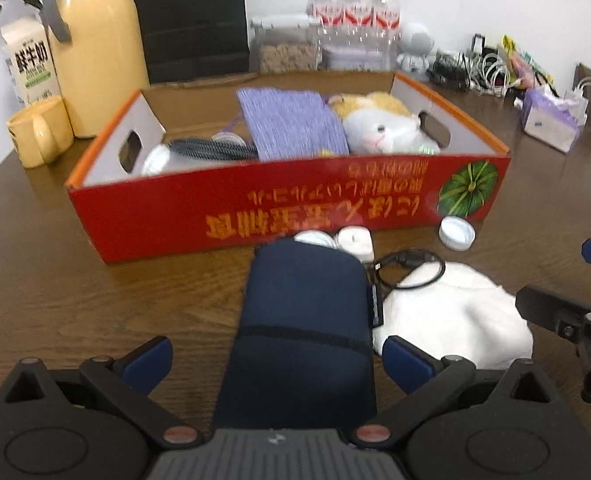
Query: Work out how far point (242,200) is from the red box near (280,210). Answer in cm. Leave out the unit.
Result: 2.6
Query: Measure the straight-line distance from point (336,85) to point (118,12). Answer in cm. Leave out the unit.
Result: 31.9
Query: Assess if point (336,85) is at a larger distance from the camera than the red box near (280,210). (Y/N)
Result: Y.
Query: At what distance from the camera does point (242,200) appear, in cm? Leave out the unit.
Result: 20.4
Query: Length of the straight line joining point (492,41) and point (530,234), in cm? Leave out the unit.
Result: 70.5
Query: Find the distance between point (530,234) and the camera. Answer in cm. Leave out the unit.
Result: 25.8
Query: Estimate the distance that separates point (347,54) and point (408,235). Answer in cm. Leave out the unit.
Result: 42.9
Query: Which of these two is further from the camera: point (408,235), point (492,41)?
Result: point (492,41)
